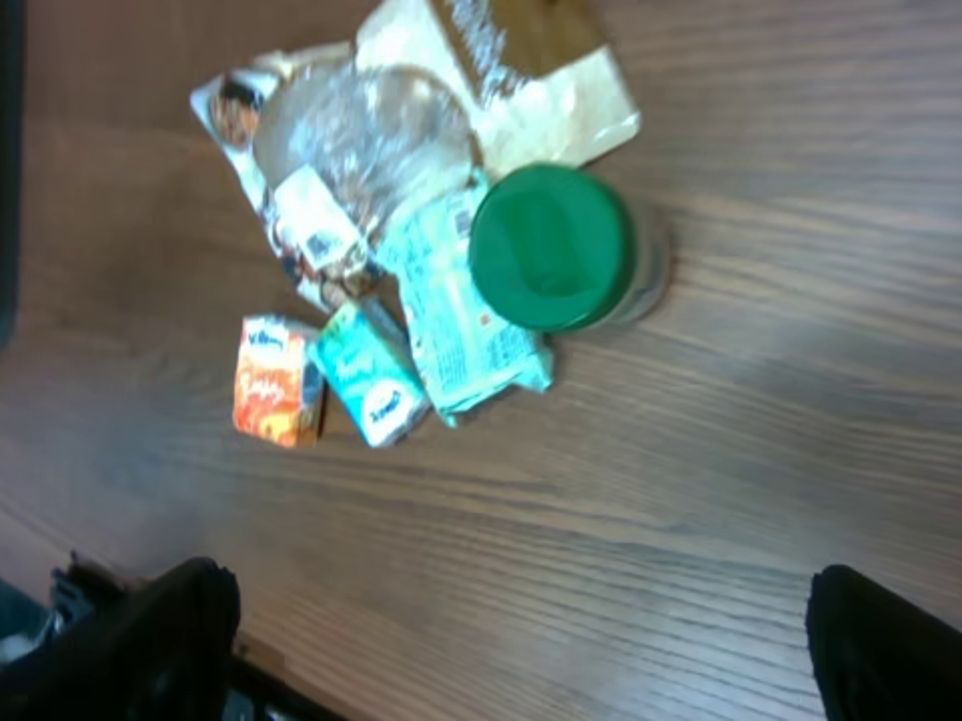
Input: Does the orange tissue pack fall inside the left half of the frame?
Output: yes
Input: If a tool sweeps the orange tissue pack rightward in the camera image, does the orange tissue pack get closer to the green-lidded jar?
Output: yes
Input: With a dark bar growing down from the image's top, would the orange tissue pack stay uncovered longer than the green-lidded jar?
Output: yes
Input: With view-space z negative in front of the camera, would the orange tissue pack or the green-lidded jar have a z of smaller magnitude? Answer the green-lidded jar or the orange tissue pack.
Output: the green-lidded jar
